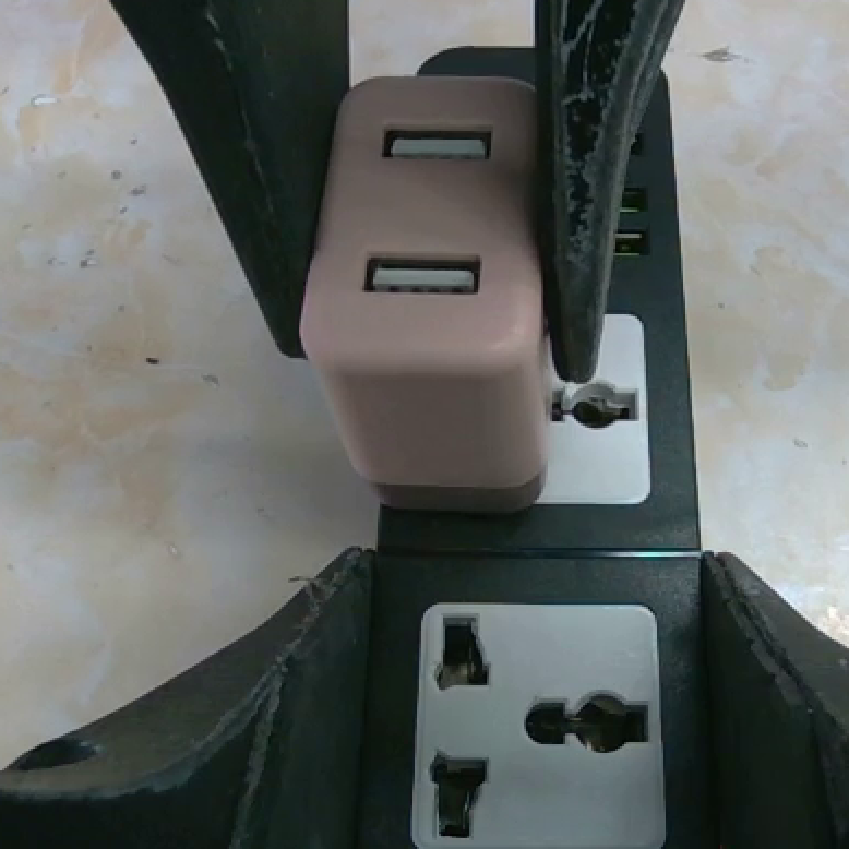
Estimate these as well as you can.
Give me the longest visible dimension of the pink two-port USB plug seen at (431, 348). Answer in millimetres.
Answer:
55mm
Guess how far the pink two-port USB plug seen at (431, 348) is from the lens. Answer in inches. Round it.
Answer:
4in
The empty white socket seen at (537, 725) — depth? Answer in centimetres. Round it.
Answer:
13cm
